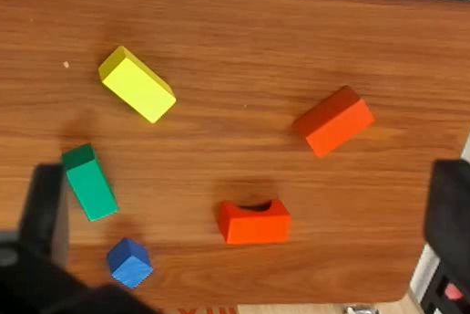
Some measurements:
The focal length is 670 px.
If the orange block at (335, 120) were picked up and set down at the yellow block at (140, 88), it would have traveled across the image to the left.
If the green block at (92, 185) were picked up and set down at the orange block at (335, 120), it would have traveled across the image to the right.
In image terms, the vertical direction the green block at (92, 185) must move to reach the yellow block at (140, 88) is up.
